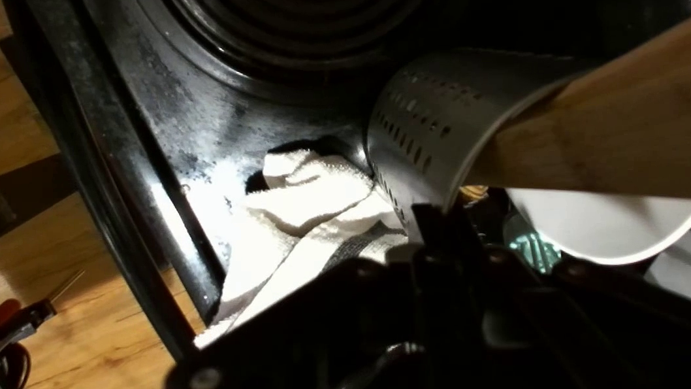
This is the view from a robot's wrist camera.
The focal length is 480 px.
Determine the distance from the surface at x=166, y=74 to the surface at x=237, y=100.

47 millimetres

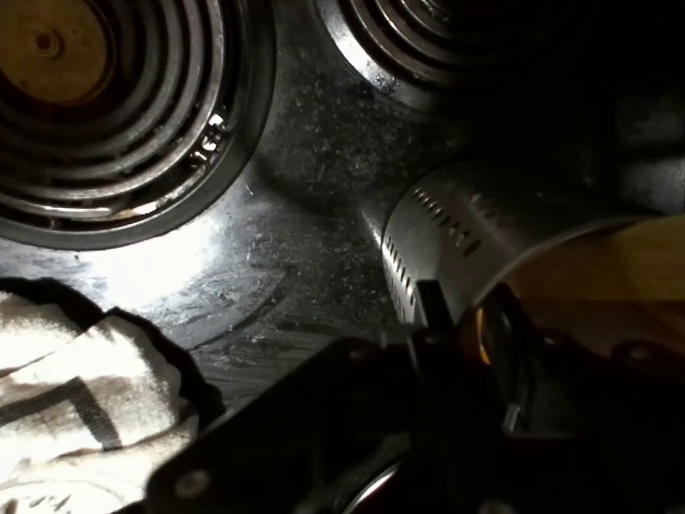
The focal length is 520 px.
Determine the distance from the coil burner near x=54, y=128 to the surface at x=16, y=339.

119 millimetres

